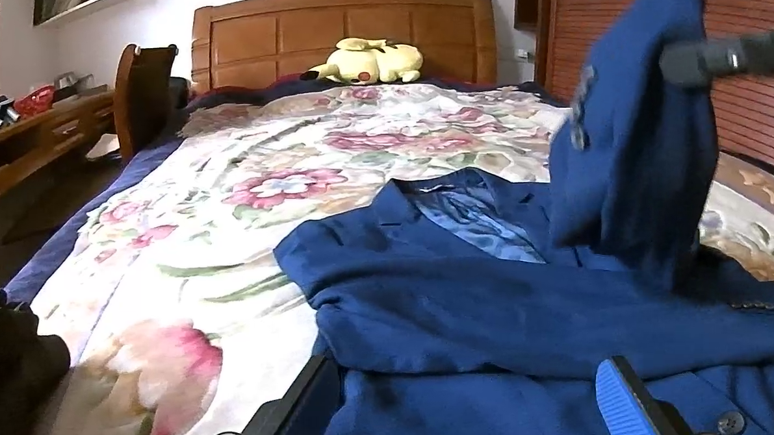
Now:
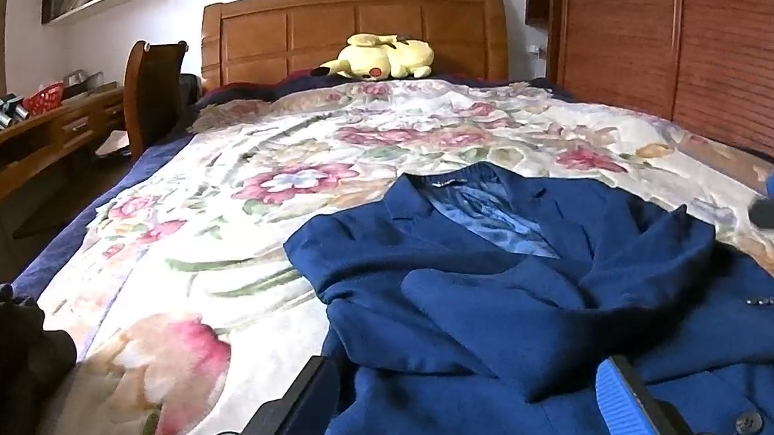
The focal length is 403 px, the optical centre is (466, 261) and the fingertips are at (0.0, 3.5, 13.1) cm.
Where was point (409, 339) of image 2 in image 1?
[396, 342]
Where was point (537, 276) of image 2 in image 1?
[524, 281]
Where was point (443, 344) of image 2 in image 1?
[430, 346]
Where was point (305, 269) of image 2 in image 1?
[294, 274]
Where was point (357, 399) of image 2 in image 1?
[347, 401]
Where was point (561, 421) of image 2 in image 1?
[546, 421]
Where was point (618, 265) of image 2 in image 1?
[605, 270]
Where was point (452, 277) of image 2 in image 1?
[439, 282]
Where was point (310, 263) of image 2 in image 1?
[299, 269]
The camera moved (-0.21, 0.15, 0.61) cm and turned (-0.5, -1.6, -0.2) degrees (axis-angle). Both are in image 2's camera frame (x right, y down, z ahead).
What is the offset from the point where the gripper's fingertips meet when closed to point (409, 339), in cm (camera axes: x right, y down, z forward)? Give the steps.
In image 1: (396, 342)
Lens distortion: small
With the camera's turn undone = (396, 342) rotated by (0.5, 1.6, 0.2) degrees = (407, 338)
Disparity in x = 407 − 409 = -2 px, too small to triangulate
Depth by eye ≈ 25.4 cm
Right of the camera = (x − centre x) × depth ÷ focal length = (409 − 466) × 25.4 ÷ 403 = -3.6 cm
Down from the camera = (y − centre y) × depth ÷ focal length = (339 − 261) × 25.4 ÷ 403 = 4.9 cm
Offset = (right, down, depth) − fingertips = (-3.6, 4.9, 25.4) − (0.0, 3.5, 13.1) = (-3.6, 1.4, 12.3) cm
Between the fingers? no
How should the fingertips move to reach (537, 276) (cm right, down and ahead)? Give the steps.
In image 1: (524, 281)
Lens distortion: small
With the camera's turn undone = (524, 281) rotated by (0.5, 1.6, 0.2) degrees = (535, 278)
Disparity in x = 535 − 537 = -2 px, too small to triangulate
Depth by eye ≈ 31.6 cm
Right of the camera = (x − centre x) × depth ÷ focal length = (537 − 466) × 31.6 ÷ 403 = 5.6 cm
Down from the camera = (y − centre y) × depth ÷ focal length = (276 − 261) × 31.6 ÷ 403 = 1.2 cm
Offset = (right, down, depth) − fingertips = (5.6, 1.2, 31.6) − (0.0, 3.5, 13.1) = (5.6, -2.3, 18.5) cm
Between the fingers? no
